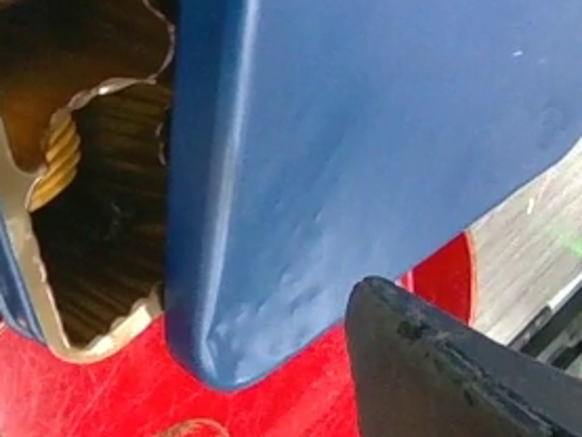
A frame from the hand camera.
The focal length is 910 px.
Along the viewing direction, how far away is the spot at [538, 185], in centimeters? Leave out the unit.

45.9

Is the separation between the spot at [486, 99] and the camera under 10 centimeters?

no

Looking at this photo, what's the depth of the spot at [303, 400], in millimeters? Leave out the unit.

379

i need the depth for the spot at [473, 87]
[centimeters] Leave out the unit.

23.4

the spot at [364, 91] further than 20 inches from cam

no

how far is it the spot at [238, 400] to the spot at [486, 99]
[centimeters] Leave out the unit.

15.4

